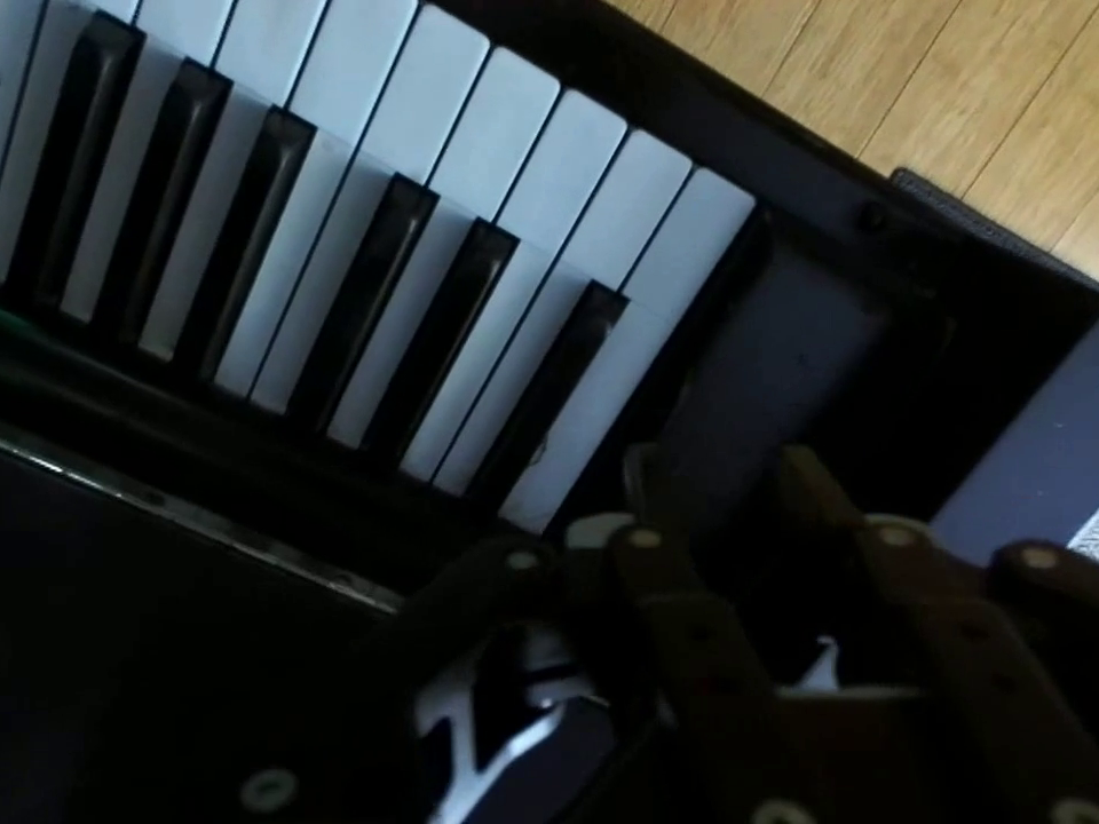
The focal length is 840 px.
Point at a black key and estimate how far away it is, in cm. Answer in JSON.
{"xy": [197, 95], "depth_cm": 25.0}
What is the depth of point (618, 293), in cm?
28.2
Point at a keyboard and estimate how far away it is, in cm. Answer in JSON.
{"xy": [345, 253], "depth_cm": 27.7}
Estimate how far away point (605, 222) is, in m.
0.27
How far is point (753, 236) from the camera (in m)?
0.27
